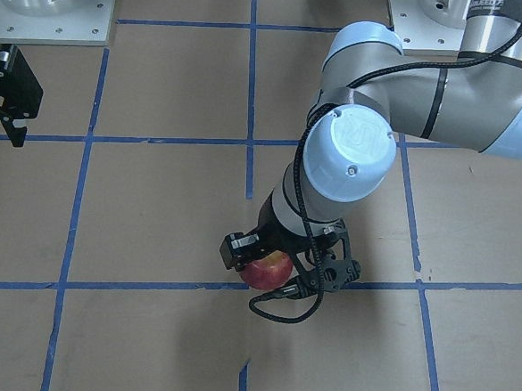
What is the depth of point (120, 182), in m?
0.927
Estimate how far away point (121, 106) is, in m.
0.993
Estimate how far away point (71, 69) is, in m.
1.030
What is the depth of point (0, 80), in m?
0.469
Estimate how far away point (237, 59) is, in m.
1.046
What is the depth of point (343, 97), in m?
0.573
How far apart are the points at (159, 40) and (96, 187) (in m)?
0.298
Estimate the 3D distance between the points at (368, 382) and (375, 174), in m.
0.378
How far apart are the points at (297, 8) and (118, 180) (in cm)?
45.5
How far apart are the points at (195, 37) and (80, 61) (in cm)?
19.6
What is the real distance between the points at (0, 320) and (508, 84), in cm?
68.4
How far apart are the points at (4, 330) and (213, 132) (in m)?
0.409
